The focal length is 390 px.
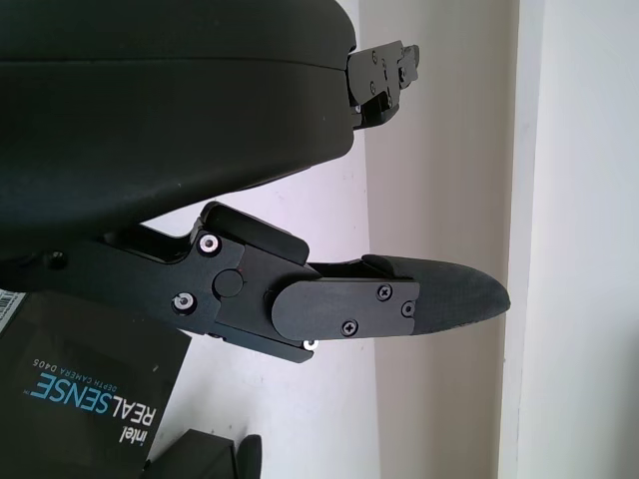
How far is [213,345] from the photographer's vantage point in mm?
279

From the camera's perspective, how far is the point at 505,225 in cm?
56.0

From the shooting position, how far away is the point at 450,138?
556mm

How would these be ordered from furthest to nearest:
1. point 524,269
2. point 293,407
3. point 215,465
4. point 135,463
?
point 524,269, point 293,407, point 215,465, point 135,463

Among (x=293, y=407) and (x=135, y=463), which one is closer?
(x=135, y=463)

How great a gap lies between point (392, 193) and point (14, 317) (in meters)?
0.54

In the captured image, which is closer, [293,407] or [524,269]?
[293,407]

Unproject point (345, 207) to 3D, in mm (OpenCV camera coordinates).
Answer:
(38, -40, 540)

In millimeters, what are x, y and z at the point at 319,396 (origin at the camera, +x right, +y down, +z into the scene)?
(2, 194, 471)

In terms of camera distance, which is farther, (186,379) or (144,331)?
(186,379)

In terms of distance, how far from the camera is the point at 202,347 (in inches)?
10.51

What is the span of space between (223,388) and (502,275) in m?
0.46

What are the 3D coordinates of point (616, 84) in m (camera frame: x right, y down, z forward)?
(0.371, -0.189, 0.483)

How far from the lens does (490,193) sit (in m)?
0.56

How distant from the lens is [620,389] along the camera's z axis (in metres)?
0.59

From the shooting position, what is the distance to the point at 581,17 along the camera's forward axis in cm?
47.5

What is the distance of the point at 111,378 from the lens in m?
0.15

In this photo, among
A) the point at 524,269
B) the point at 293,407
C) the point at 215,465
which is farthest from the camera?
the point at 524,269

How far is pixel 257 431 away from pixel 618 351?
1.807 feet

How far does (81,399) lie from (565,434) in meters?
0.75

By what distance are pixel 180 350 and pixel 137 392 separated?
28 mm

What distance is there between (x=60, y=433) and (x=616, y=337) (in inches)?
27.10

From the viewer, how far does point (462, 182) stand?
0.57 m
